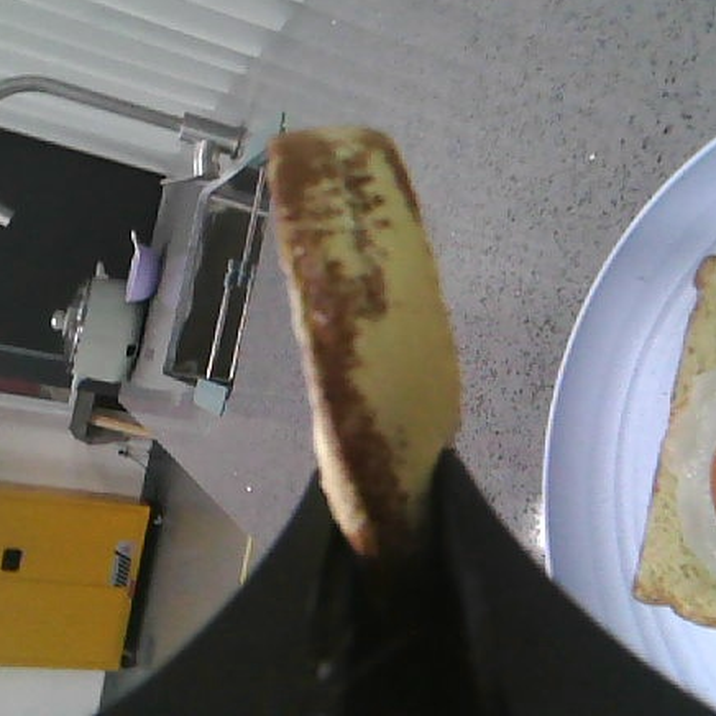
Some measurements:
Measured along its longest side, the bread at x=371, y=325 is about 5.5 cm.
From where the picture was taken, the bread at x=371, y=325 is about 9.5 cm away.
